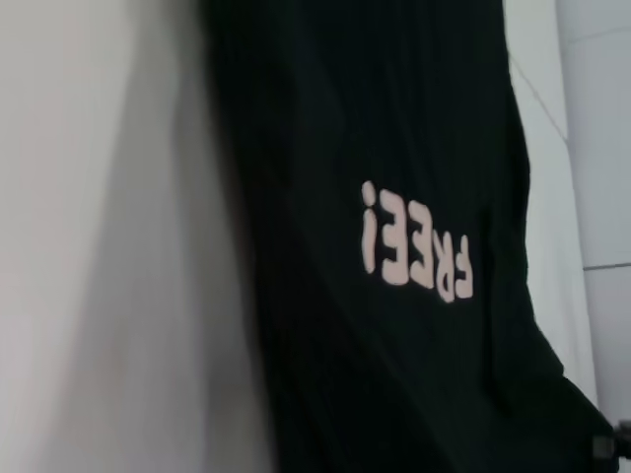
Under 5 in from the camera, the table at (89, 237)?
Nope.
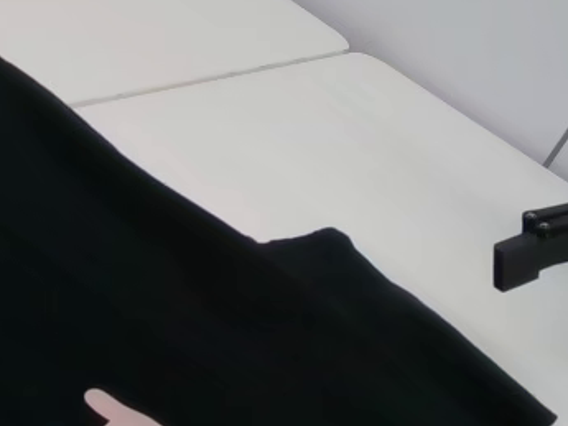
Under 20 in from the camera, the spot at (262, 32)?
Nope.
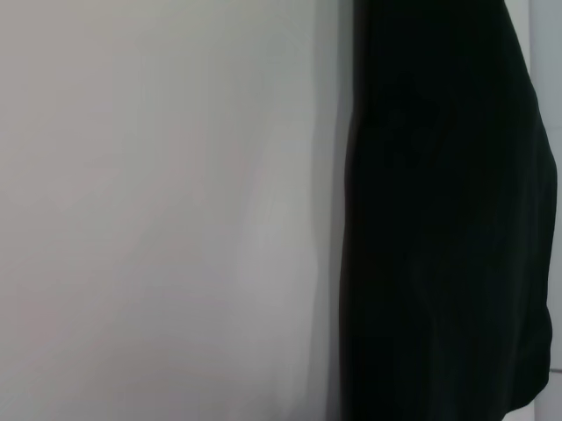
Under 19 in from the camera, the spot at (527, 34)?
Nope.
